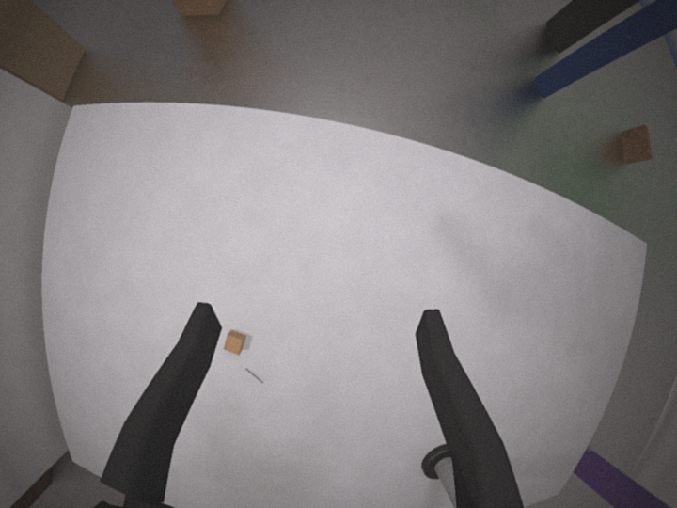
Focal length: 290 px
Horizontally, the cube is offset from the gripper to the left.
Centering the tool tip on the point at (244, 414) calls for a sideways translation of 15.1 cm to the left.
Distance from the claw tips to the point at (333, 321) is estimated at 31.3 cm.
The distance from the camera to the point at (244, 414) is 41.8 cm.
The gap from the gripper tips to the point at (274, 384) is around 36.2 cm.
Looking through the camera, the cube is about 38.6 cm away.
